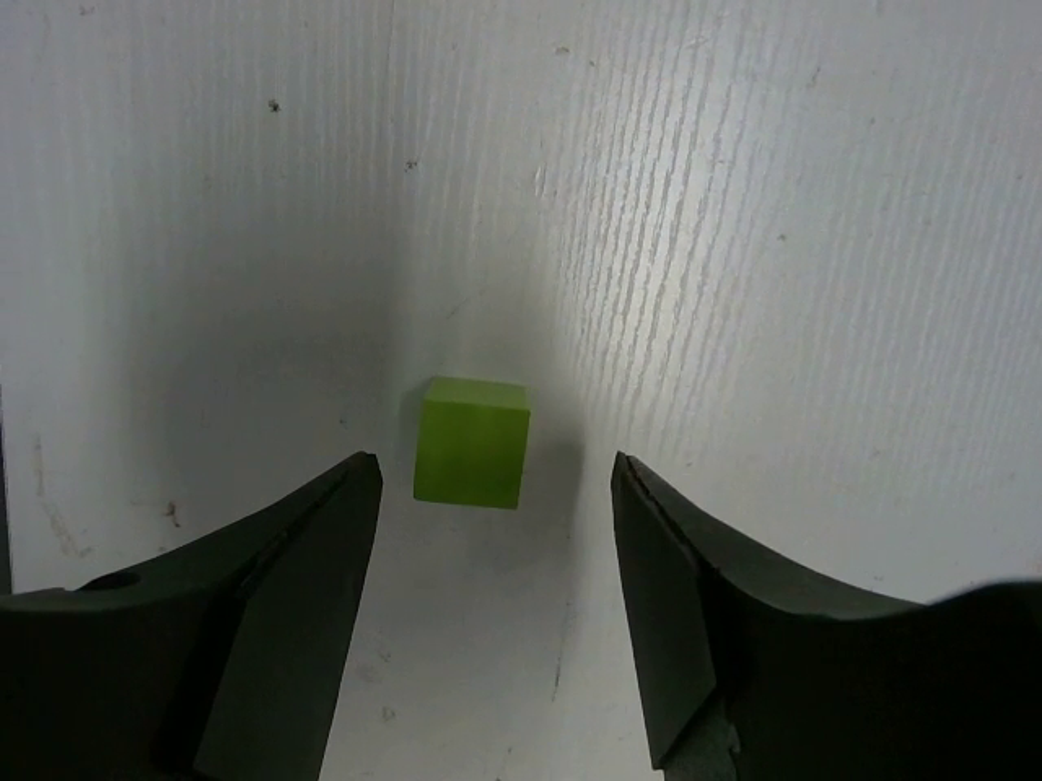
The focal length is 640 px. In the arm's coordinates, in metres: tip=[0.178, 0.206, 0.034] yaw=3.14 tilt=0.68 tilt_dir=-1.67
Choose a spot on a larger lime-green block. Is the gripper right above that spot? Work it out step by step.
Larger lime-green block: at (472, 443)
Going straight down, the gripper lands at: (494, 471)
Gap right in the picture ≈ -0.005 m
Gap up in the picture ≈ 0.007 m
Picture right, in the arm's axes = (cos(yaw), sin(yaw)) = (cos(3.14), sin(3.14)) = (-1.000, 0.002)
Picture up, in the arm's axes = (-sin(yaw), cos(yaw)) = (-0.002, -1.000)
Move = gap right · picture right + gap up · picture up = -0.005 · (-1.000, 0.002) + 0.007 · (-0.002, -1.000) = (0.005, -0.007) m
New position = tip + move = (0.178, 0.206) + (0.005, -0.007) = (0.183, 0.199) m
Distance to move = √(0.005² + (-0.007)²) = 0.009 m
Lined up (within 0.02 m)? 0.009 < 0.02, so yes
